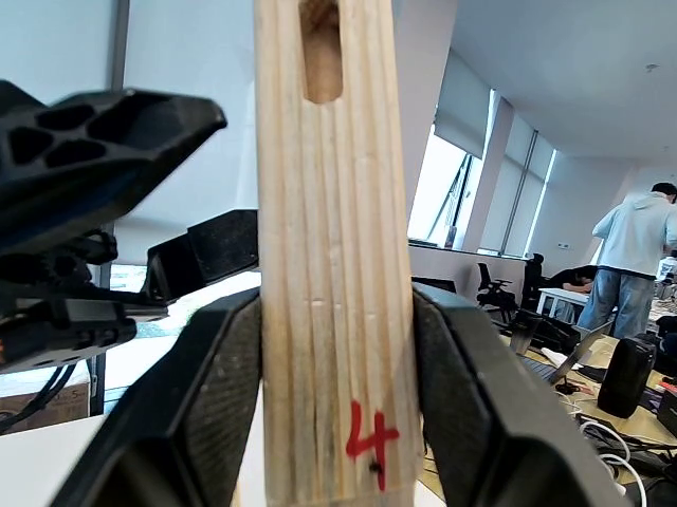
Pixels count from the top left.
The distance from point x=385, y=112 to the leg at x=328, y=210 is 0.03 m.
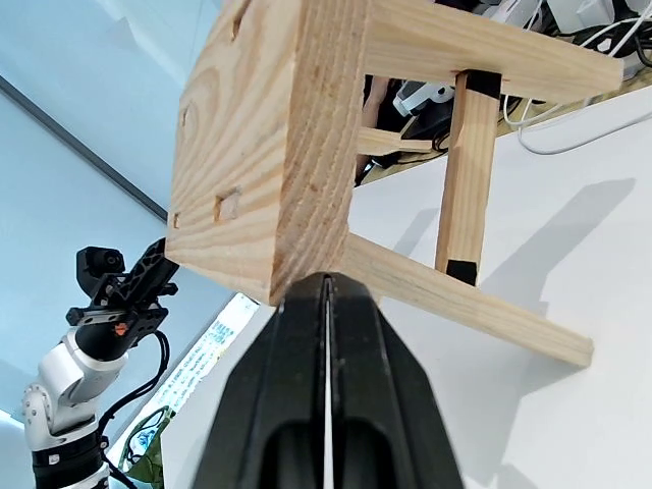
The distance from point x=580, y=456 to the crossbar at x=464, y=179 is 0.18 m.
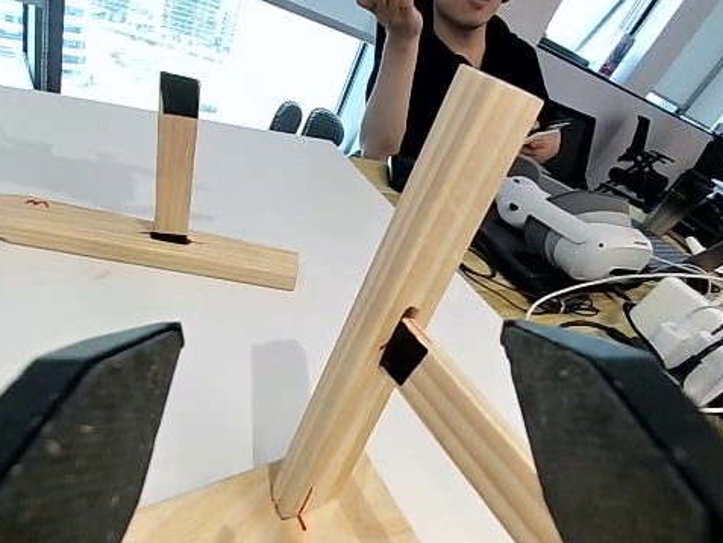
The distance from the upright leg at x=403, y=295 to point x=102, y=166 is 0.37 m.
